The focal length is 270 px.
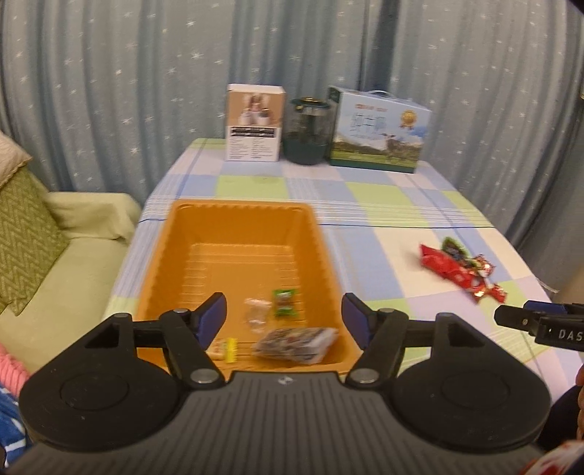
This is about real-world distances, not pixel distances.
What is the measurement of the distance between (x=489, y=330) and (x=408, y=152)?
0.54 metres

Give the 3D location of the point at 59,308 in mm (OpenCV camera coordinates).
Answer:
(-701, 222, 579)

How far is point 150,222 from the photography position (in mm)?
436

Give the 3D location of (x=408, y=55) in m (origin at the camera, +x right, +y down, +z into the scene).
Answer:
(0.391, -0.596, 0.696)

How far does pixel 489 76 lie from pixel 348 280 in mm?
1076

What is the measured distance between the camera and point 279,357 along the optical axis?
0.25m

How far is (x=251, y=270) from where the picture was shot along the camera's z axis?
384 mm

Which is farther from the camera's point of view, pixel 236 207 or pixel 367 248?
pixel 367 248

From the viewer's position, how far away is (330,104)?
0.63 m

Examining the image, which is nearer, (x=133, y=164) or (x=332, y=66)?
(x=332, y=66)

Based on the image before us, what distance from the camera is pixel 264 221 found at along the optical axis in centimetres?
41.1

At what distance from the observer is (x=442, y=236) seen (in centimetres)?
51.2

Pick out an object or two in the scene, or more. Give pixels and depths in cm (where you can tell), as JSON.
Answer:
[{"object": "orange tray", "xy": [234, 227], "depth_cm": 40.7}, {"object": "sofa", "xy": [73, 278], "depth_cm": 67.5}, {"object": "clear wrapper", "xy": [256, 311]}, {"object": "dark patterned packet", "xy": [296, 340], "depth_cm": 24.5}, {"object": "yellow candy", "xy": [228, 346], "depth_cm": 27.6}, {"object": "green-wrapped candy", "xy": [285, 302], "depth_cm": 33.2}]

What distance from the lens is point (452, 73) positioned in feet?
2.39

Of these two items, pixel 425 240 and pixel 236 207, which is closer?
pixel 236 207

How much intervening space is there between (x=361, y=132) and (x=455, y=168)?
588 millimetres

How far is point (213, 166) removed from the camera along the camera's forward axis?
62.8cm

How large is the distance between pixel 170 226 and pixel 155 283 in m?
0.10
